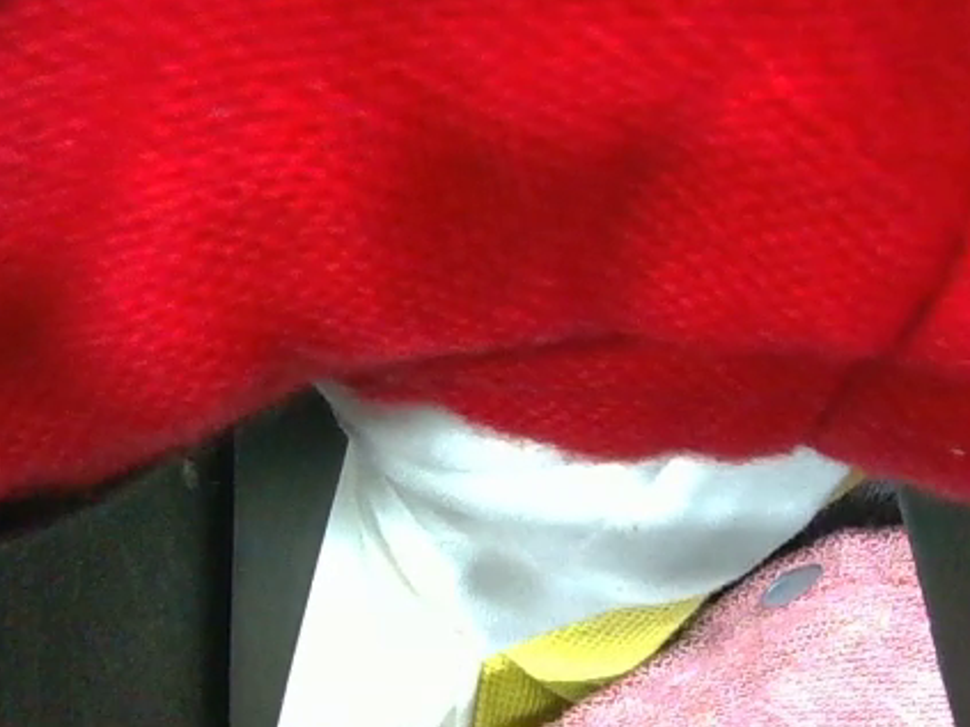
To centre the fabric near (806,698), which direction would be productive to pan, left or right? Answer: right
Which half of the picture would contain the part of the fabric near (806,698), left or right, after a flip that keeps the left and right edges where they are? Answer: right
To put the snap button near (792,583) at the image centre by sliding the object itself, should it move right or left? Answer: left
